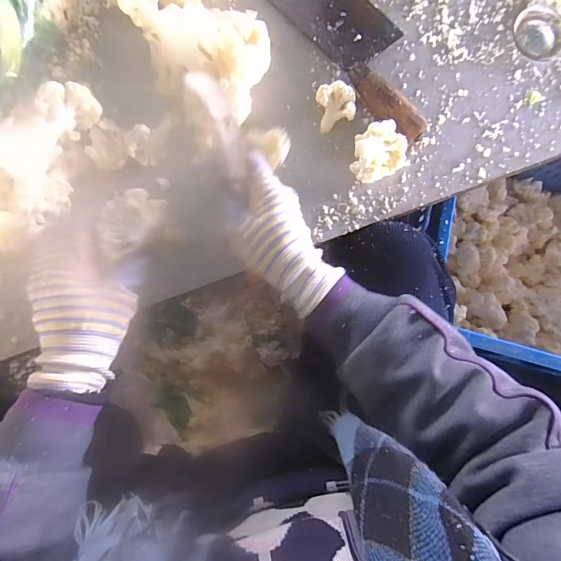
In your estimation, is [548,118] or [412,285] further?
[548,118]

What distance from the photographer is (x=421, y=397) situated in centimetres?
26.6

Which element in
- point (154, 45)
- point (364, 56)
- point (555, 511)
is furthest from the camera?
point (364, 56)

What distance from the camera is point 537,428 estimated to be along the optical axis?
0.244 m

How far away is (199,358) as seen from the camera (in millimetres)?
566

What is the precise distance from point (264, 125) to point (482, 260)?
0.417 metres

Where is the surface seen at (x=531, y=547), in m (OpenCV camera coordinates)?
(0.131, 0.140, 0.193)

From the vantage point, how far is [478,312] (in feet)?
1.878

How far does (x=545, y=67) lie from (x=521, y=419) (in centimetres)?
41.6

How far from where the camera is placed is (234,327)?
0.568 m

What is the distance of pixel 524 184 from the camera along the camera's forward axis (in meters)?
0.653

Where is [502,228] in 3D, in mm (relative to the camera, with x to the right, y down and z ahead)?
(375, -87, 624)

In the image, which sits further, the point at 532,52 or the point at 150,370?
the point at 150,370

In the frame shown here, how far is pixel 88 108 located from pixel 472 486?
41.5 cm

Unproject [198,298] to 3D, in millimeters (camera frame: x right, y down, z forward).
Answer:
(-133, 29, 601)

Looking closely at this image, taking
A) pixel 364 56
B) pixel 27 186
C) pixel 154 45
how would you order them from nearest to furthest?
pixel 27 186
pixel 154 45
pixel 364 56

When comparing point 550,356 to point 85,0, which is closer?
point 85,0

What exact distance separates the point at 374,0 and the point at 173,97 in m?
0.261

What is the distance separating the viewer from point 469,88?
0.419 m

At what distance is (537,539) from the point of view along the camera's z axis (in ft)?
0.638

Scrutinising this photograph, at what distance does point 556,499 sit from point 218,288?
0.485 meters

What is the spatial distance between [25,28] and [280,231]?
0.277 m

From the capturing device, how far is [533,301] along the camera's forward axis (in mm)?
615
